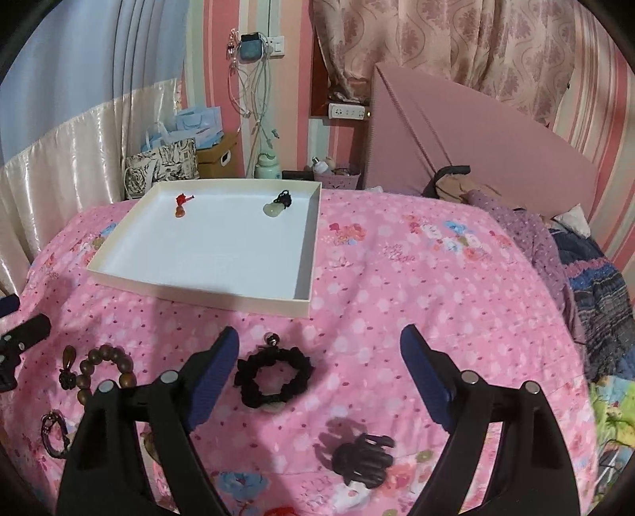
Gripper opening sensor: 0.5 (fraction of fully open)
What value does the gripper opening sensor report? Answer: The gripper opening sensor reports 0.5 of fully open.
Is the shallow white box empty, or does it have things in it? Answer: It has things in it
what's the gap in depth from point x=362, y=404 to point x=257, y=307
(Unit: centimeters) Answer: Approximately 5.4 cm
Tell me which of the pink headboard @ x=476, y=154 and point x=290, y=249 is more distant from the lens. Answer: The pink headboard @ x=476, y=154
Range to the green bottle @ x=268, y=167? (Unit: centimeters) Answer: Approximately 95.1 cm
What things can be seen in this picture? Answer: There is a shallow white box with small trinkets in it, a beaded bracelet, a black scrunchie, a black claw clip, a pale green bottle, curtains, a pink headboard, and some clothes or bedding.
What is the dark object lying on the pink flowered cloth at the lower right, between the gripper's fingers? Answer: It is a black claw-style hair clip.
